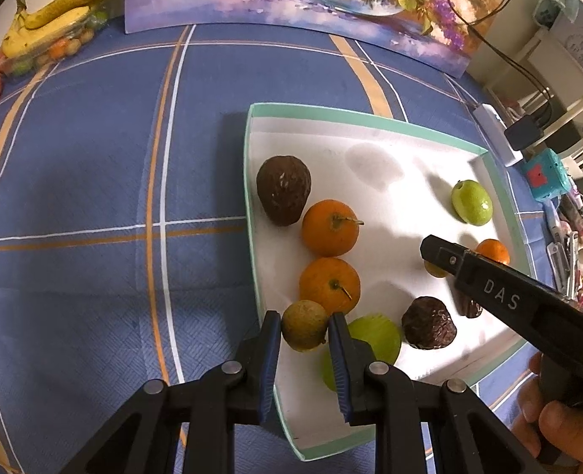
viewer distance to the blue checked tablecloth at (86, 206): 142 mm.
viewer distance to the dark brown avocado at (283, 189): 152 mm.
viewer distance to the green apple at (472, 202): 197 mm.
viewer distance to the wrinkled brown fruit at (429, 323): 142 mm.
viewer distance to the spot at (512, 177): 301 mm.
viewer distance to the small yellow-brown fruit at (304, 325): 111 mm.
